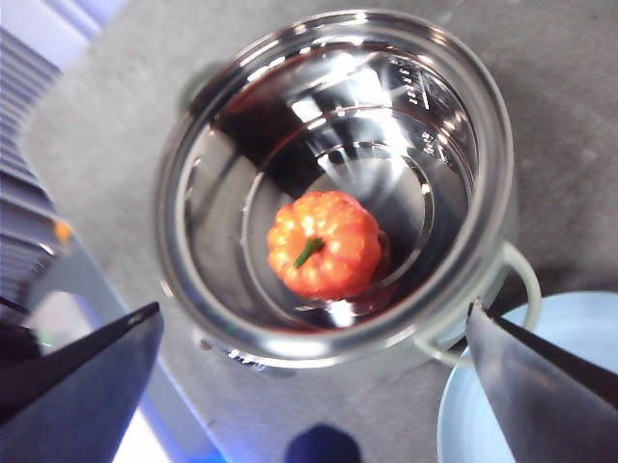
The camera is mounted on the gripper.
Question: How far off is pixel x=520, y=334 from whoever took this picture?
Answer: Around 0.104 meters

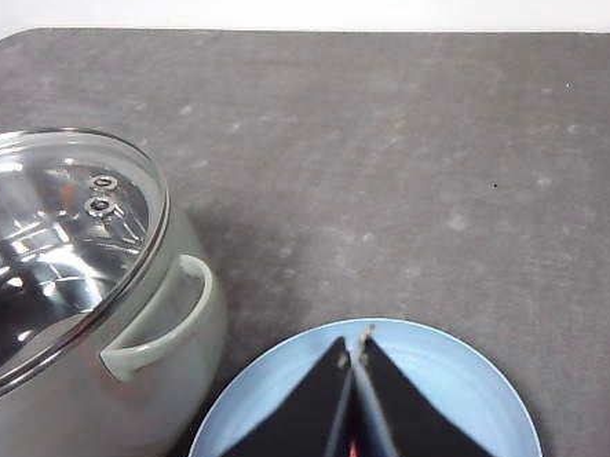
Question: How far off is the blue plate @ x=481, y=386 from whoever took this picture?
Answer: Around 0.375 meters

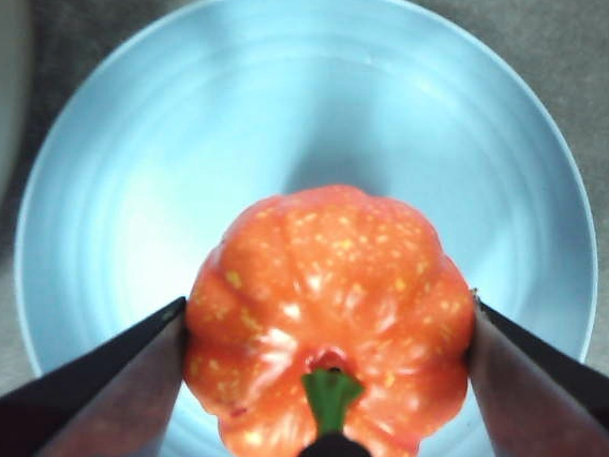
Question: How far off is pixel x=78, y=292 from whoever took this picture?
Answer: Around 0.193 meters

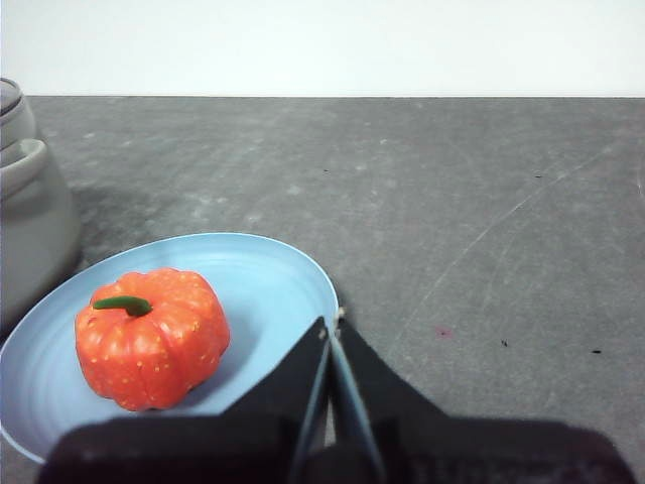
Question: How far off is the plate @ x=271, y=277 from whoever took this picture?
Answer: Around 0.342 meters

